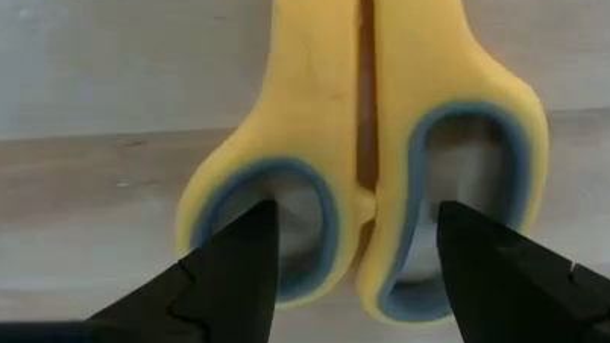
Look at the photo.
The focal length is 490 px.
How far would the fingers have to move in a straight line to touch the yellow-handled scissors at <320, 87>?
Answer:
Around 0.042m, I'd say.
